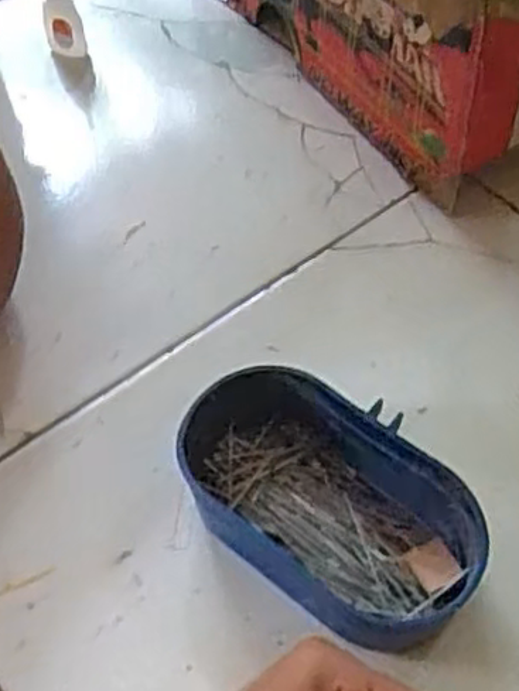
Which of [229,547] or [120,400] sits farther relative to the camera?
[120,400]

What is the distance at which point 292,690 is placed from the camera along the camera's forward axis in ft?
1.148

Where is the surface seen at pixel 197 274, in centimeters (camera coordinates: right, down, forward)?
(-3.9, -4.5, 57.0)

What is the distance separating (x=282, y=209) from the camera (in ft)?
1.946

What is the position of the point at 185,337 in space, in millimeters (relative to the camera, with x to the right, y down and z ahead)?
(-42, -6, 536)

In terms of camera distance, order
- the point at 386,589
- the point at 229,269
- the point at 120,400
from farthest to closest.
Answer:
the point at 229,269 > the point at 120,400 > the point at 386,589

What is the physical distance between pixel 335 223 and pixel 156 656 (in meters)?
0.277

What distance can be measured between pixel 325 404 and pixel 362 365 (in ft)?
0.205

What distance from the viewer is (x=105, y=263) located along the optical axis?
0.586 meters

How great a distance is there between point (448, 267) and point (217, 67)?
0.266 m

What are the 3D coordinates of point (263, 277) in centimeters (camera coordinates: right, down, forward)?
(0.3, -4.3, 56.1)

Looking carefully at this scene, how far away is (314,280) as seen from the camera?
0.554m

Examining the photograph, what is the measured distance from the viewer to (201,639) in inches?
17.26

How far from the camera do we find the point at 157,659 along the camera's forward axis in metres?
0.439

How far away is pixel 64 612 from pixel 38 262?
0.745 ft

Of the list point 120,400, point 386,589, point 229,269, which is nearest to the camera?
point 386,589

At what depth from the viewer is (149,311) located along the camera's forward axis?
55.5 cm

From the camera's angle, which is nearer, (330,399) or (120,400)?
(330,399)

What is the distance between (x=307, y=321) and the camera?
0.537 meters

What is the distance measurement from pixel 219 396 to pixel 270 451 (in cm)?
3.8

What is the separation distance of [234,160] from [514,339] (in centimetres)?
24.2

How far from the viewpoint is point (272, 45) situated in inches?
27.51

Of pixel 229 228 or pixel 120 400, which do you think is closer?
pixel 120 400
